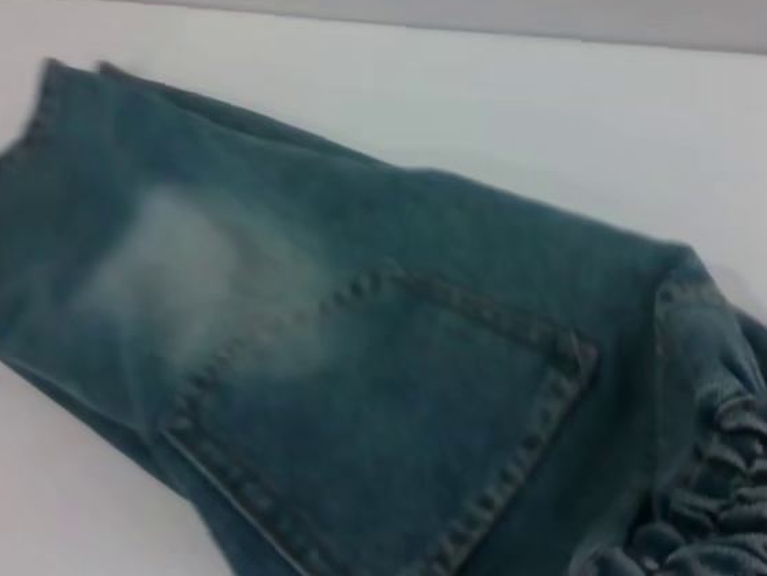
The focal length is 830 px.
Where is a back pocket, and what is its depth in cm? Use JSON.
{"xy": [373, 424], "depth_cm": 32.5}
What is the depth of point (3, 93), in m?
0.528
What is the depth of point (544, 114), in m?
0.375
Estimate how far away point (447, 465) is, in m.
0.307
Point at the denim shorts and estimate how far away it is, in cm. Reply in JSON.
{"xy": [393, 371], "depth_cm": 33.4}
